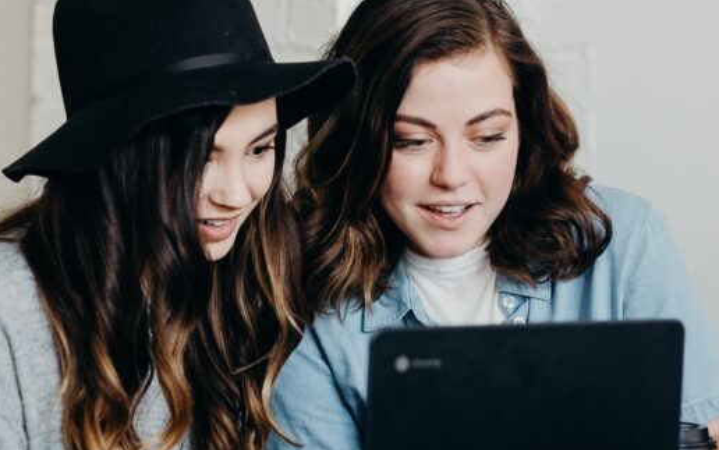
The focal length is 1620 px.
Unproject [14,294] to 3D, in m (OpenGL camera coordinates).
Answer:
(-0.32, -0.06, -1.52)

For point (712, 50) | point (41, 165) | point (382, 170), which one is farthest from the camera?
point (712, 50)

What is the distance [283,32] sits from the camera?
97.8 inches

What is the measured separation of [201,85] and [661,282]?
64 centimetres

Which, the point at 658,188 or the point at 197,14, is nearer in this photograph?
the point at 197,14

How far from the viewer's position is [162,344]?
1.61 meters

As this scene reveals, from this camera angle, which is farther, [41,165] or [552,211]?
[552,211]

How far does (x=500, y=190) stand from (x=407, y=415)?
2.17 ft

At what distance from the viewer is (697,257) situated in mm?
2311

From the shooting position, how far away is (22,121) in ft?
9.66

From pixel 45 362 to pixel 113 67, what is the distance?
0.96 feet

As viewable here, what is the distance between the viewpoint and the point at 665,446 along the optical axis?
1.31 metres

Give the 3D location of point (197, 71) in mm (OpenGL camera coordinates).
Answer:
(-157, 148, -1582)

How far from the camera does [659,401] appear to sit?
1300 millimetres

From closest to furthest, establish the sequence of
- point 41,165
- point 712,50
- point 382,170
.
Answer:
point 41,165 < point 382,170 < point 712,50

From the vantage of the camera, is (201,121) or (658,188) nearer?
(201,121)

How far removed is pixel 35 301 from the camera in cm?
154

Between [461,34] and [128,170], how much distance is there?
46 cm

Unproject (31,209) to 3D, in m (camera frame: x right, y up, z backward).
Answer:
(-0.33, 0.02, -1.65)

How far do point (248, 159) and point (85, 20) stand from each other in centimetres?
21

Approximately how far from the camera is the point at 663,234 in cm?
194

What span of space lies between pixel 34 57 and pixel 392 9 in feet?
3.66

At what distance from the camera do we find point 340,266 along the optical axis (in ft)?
6.11
